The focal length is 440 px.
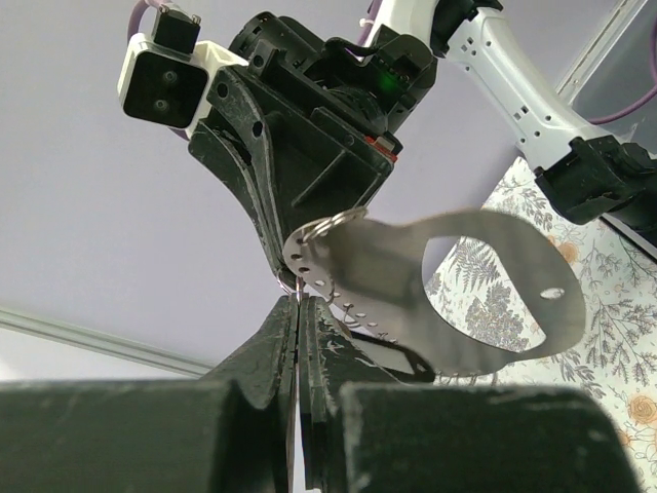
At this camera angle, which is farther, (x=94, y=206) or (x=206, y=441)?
(x=94, y=206)

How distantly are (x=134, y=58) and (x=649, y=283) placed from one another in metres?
0.546

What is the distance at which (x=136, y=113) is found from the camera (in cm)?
24.5

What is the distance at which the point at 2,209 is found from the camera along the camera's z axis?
2.534ft

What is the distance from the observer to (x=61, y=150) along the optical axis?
726mm

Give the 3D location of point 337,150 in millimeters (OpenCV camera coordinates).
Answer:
(4, -47, 216)

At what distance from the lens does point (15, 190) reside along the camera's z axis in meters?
0.756

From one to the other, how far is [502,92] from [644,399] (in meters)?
0.352

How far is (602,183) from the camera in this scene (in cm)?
43.9

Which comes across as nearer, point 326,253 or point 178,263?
point 326,253

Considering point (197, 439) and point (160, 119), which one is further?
point (160, 119)

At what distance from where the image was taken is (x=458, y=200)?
844mm

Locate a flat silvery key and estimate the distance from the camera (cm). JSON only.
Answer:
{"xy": [479, 308], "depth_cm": 73.8}

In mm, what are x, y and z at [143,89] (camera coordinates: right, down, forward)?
(-102, -86, 238)

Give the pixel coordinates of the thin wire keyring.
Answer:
[323, 224]

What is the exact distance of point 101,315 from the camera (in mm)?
915

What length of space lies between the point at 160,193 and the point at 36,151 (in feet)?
0.693

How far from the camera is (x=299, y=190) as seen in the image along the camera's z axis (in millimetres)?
199

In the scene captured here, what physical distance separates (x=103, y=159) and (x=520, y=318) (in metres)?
0.719
